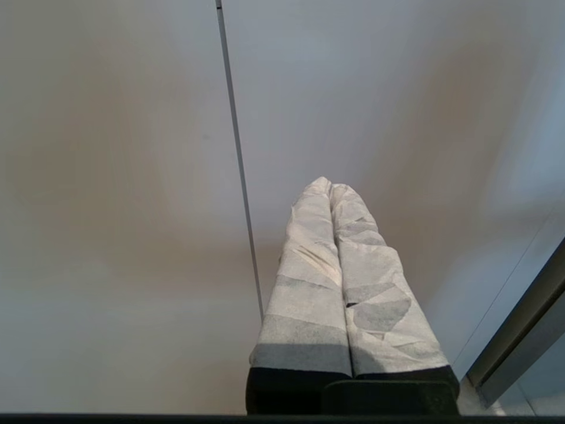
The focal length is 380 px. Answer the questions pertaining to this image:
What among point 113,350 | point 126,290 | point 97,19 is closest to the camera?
point 97,19

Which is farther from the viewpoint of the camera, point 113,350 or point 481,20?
point 113,350

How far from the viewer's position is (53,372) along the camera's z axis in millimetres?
608

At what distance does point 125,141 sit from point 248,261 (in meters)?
0.221

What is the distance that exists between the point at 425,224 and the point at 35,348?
1.897 ft

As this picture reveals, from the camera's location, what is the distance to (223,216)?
44.2 cm

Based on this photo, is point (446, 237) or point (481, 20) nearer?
point (481, 20)

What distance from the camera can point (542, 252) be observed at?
0.630 metres

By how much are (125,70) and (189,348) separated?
47.1cm

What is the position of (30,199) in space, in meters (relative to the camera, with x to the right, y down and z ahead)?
(-0.246, -0.012, 0.380)

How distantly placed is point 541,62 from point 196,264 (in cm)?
44.3

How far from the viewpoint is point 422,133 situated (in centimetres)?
41.1

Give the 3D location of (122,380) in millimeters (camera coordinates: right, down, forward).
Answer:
(-281, 294, 671)

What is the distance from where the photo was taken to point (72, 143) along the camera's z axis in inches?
13.68

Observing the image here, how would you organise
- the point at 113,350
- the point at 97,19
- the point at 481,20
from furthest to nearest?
the point at 113,350, the point at 481,20, the point at 97,19

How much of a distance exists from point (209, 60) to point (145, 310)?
0.368 m

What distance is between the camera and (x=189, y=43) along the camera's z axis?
308 millimetres

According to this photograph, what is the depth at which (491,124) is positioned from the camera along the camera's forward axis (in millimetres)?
419

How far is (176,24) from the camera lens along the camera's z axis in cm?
29.7

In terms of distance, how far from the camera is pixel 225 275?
0.517 meters

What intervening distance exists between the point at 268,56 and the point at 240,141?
3.38 inches

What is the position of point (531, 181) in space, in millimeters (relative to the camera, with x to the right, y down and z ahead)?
(329, -41, 497)
